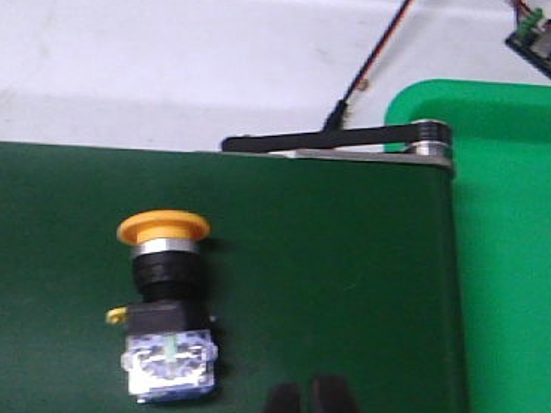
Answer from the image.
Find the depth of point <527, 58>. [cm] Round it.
47 cm

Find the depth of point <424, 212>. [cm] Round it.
34 cm

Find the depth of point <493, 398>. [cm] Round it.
37 cm

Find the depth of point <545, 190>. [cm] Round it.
43 cm

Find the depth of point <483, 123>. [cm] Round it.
43 cm

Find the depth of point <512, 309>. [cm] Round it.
39 cm

